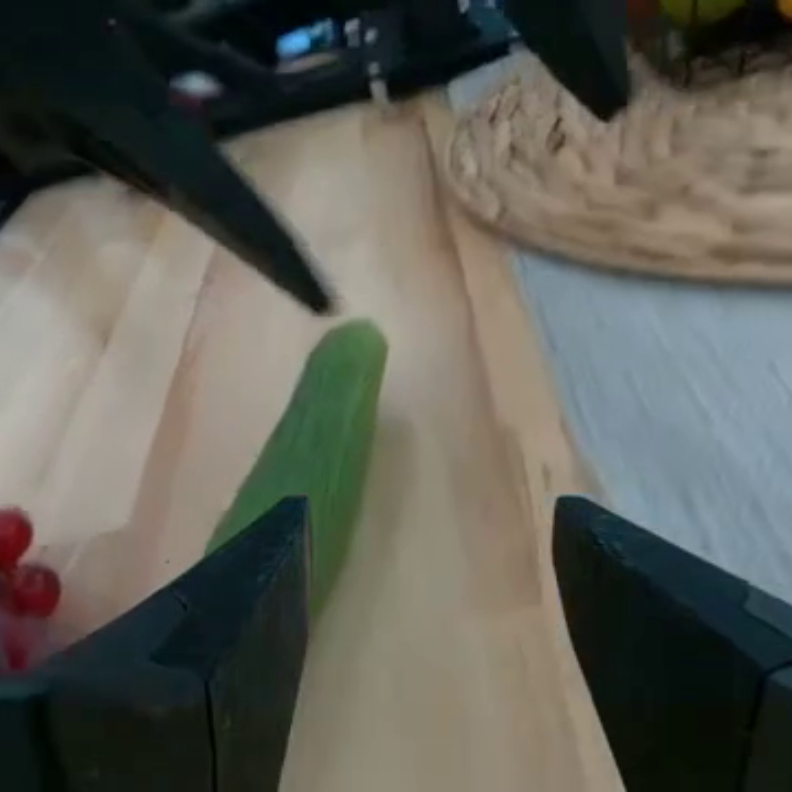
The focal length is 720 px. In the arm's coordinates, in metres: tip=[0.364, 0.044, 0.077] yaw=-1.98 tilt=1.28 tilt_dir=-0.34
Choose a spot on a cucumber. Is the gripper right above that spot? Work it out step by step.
Cucumber: pixel (315, 458)
Spot straight below the gripper: (514, 779)
Offset right in the picture ≈ -0.044 m
Offset up in the picture ≈ 0.086 m
Picture right, in the arm's axes = (cos(yaw), sin(yaw)) = (cos(-1.98), sin(-1.98)) = (-0.398, -0.917)
Picture up, in the arm's axes = (-sin(yaw), cos(yaw)) = (0.917, -0.398)
Move = offset right · picture right + offset up · picture up = -0.044 · (-0.398, -0.917) + 0.086 · (0.917, -0.398) = (0.096, 0.006) m
New position = tip + move = (0.364, 0.044) + (0.096, 0.006) = (0.460, 0.050) m
Length of the move = √(0.096² + 0.006²) = 0.096 m
Lined up (within 0.02 m)? 0.096 ≥ 0.02, so no
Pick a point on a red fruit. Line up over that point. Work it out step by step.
Red fruit: pixel (7, 529)
Spot straight below the gripper: (514, 779)
Offset right in the picture ≈ -0.147 m
Offset up in the picture ≈ 0.080 m
Picture right, in the arm's axes = (cos(yaw), sin(yaw)) = (cos(-1.98), sin(-1.98)) = (-0.398, -0.917)
Picture up, in the arm's axes = (-sin(yaw), cos(yaw)) = (0.917, -0.398)
Move = offset right · picture right + offset up · picture up = -0.147 · (-0.398, -0.917) + 0.080 · (0.917, -0.398) = (0.132, 0.103) m
New position = tip + move = (0.364, 0.044) + (0.132, 0.103) = (0.496, 0.147) m
Length of the move = √(0.132² + 0.103²) = 0.167 m
Lined up already (within 0.02 m)? 0.167 ≥ 0.02, so no
